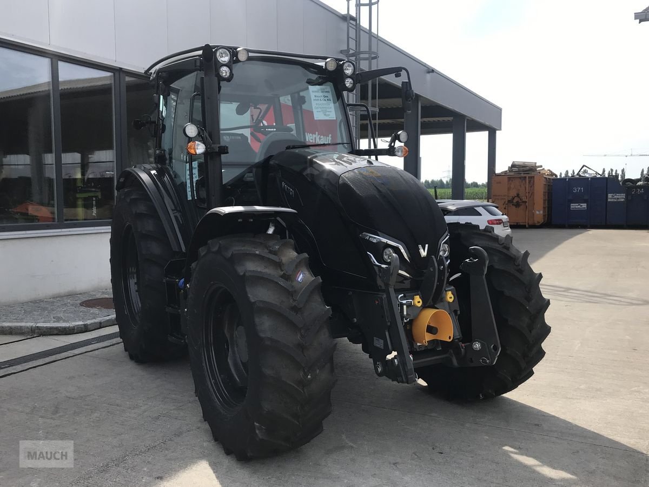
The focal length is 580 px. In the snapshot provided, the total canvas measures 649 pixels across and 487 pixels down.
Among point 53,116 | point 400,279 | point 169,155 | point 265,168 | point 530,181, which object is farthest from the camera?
point 530,181

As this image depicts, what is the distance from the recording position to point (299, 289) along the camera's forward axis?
3098 mm

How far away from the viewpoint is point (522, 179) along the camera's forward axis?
990 inches

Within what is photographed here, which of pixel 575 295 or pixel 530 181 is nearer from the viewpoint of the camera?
pixel 575 295

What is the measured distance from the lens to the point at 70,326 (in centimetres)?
647

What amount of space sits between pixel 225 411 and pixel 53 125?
6417 mm

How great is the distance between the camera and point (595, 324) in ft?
23.2

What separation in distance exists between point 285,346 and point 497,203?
969 inches

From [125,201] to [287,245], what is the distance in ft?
8.57

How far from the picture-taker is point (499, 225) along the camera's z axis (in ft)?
43.5

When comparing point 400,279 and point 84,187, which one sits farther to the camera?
point 84,187

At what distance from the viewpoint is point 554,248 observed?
17.3 meters

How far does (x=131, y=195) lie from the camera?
5.33 metres

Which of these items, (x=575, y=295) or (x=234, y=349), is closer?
(x=234, y=349)

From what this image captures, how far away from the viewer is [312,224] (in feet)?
12.3

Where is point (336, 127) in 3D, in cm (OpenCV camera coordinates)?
(9, -93, 465)

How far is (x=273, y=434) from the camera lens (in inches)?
121

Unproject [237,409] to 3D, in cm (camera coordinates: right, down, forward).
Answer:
(-51, 98, 338)

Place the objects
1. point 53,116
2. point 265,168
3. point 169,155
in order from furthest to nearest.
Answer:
1. point 53,116
2. point 169,155
3. point 265,168

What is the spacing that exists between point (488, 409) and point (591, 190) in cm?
2440

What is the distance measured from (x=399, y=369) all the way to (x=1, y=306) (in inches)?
244

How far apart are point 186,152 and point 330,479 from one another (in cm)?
280

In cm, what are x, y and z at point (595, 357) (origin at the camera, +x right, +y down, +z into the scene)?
(265, 111, 562)
